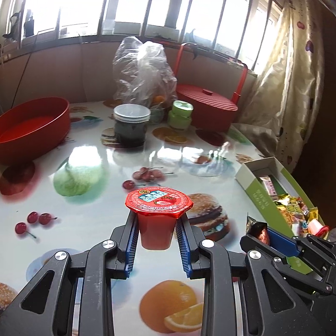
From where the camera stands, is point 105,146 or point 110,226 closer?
point 110,226

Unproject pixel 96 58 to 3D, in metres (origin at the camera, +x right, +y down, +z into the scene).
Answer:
(-0.211, -0.344, 0.367)

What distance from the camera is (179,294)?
13.1 cm

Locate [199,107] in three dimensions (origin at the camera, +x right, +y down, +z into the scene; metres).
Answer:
(0.083, -0.157, 0.387)

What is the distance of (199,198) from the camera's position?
0.787ft

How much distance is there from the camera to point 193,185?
25.7 centimetres

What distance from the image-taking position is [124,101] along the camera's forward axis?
0.328m

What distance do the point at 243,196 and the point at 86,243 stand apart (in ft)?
0.854

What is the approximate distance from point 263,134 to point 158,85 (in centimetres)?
51.7

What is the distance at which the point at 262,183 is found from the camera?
283 mm

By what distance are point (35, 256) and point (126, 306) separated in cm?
11.9

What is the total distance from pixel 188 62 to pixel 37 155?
1.768 feet

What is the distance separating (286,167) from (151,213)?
2.507 ft

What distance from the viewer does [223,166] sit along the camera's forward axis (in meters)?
0.316

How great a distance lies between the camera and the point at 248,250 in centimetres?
12.4

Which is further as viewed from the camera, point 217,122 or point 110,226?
point 217,122

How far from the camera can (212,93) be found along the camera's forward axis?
1.535ft

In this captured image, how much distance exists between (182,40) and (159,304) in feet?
2.223

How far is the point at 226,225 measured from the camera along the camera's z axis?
0.695ft

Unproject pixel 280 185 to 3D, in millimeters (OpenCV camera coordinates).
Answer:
(273, 38, 312)

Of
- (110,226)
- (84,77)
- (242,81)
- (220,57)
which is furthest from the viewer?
(220,57)

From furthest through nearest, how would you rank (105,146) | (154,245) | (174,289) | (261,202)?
(105,146) > (261,202) > (174,289) > (154,245)

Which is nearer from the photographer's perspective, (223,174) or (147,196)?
(147,196)
